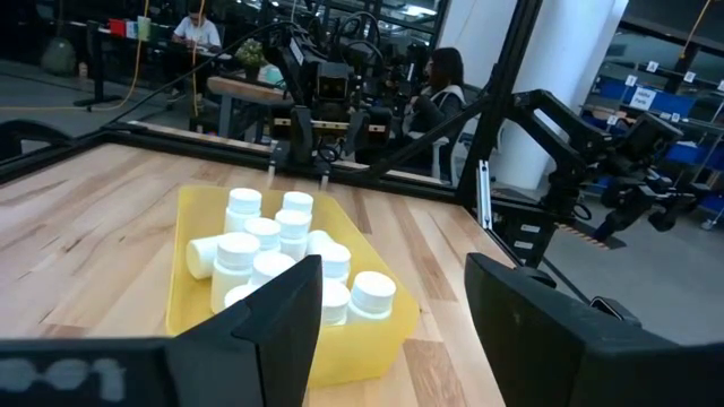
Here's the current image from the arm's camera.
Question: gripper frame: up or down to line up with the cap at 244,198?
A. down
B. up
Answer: A.

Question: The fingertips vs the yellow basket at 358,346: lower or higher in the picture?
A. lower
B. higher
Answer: B.

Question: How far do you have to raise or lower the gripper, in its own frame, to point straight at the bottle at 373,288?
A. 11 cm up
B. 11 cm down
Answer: B.

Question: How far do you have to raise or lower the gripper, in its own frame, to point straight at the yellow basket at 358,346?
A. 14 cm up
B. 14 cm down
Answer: B.

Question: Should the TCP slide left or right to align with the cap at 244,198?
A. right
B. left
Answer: B.

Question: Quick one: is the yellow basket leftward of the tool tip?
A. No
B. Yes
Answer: B.

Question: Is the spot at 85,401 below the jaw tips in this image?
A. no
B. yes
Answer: B.

